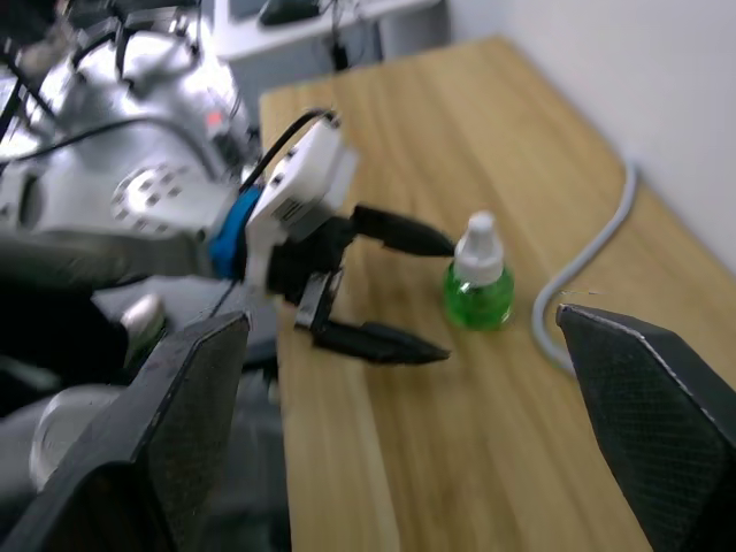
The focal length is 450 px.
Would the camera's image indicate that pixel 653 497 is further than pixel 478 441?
No

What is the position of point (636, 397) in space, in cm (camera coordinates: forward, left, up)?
(7.6, -4.6, -2.1)

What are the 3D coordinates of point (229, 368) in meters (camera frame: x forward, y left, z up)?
(0.089, 0.027, -0.018)

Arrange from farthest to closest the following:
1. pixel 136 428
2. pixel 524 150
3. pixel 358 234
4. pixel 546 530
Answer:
pixel 524 150, pixel 358 234, pixel 546 530, pixel 136 428

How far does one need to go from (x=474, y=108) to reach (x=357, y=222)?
257 millimetres

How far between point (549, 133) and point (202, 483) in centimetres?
44.7

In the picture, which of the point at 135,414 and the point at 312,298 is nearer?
the point at 135,414

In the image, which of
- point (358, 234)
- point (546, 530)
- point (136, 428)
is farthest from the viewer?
point (358, 234)

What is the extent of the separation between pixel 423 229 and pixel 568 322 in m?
0.213

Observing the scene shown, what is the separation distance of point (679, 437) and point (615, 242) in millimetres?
310

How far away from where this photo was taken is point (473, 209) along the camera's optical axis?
38.6 centimetres

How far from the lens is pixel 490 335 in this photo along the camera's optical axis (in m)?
0.309

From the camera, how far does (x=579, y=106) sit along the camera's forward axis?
0.440 metres

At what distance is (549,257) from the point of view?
34.0cm

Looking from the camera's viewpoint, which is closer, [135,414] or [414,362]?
[135,414]

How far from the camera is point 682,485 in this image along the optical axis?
0.065 meters

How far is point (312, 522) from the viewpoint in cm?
25.5

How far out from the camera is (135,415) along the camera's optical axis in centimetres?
6.4

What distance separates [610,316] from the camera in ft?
0.294

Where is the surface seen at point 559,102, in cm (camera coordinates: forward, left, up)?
(46.0, -19.9, 17.9)

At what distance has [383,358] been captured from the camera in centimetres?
26.2

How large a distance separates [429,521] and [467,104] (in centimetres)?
41.3

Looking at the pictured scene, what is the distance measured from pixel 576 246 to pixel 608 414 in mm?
286
